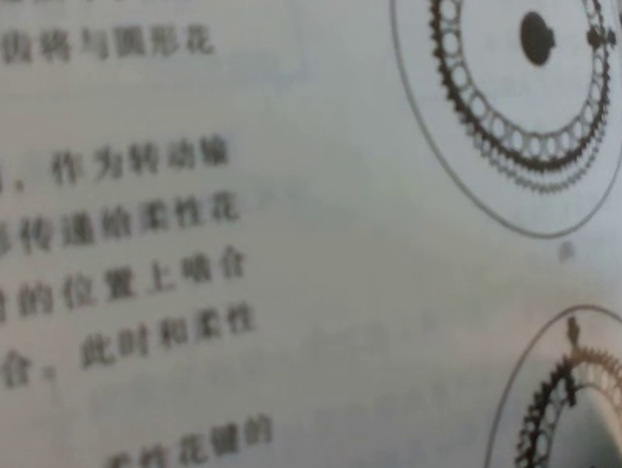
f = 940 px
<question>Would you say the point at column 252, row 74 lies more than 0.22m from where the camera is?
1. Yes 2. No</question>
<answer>2</answer>
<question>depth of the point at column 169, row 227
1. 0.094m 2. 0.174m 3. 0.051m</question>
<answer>1</answer>
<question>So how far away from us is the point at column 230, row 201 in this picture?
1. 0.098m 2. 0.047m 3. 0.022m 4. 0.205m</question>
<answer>1</answer>
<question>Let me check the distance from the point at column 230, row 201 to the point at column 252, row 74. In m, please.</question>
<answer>0.014m</answer>
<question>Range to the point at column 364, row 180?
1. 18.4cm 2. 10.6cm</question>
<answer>2</answer>
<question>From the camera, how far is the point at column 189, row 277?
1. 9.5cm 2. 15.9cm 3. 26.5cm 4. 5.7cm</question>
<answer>1</answer>
